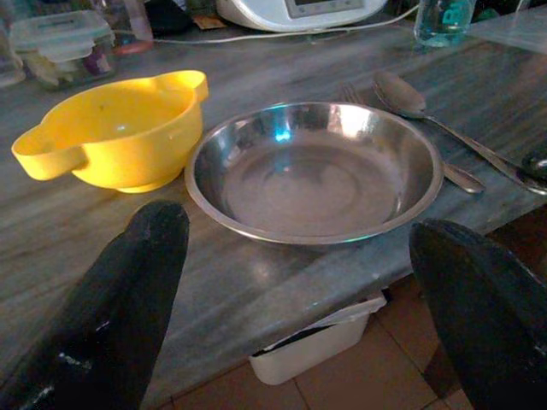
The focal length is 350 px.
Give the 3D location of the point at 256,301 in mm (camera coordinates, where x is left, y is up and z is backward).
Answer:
(11, -51, -176)

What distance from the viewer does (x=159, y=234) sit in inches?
3.17

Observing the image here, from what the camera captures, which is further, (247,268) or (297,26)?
(297,26)

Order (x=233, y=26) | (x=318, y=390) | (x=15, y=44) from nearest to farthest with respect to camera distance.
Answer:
1. (x=15, y=44)
2. (x=233, y=26)
3. (x=318, y=390)

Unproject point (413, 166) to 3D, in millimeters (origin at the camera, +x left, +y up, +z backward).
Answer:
(-90, 24, -231)

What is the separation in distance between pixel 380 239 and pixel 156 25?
548 mm

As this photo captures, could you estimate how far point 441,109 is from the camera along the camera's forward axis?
1.062 ft

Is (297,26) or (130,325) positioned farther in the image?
(297,26)

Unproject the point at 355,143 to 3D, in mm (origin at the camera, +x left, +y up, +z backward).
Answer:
(-61, 45, -268)

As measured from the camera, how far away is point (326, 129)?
10.93 inches

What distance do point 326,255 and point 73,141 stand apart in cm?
19.9

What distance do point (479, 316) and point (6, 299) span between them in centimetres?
22.4

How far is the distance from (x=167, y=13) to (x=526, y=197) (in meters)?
0.587

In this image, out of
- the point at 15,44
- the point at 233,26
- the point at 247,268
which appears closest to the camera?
the point at 247,268

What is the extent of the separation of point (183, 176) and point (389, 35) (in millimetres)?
427

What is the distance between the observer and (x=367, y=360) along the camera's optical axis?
848 millimetres

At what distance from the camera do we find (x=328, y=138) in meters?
0.276

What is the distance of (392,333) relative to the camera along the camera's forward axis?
2.930 ft

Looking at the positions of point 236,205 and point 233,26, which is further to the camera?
point 233,26

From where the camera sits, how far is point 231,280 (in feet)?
0.613

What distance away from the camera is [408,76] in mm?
393

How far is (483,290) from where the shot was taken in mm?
69

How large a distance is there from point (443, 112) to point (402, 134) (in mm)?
103
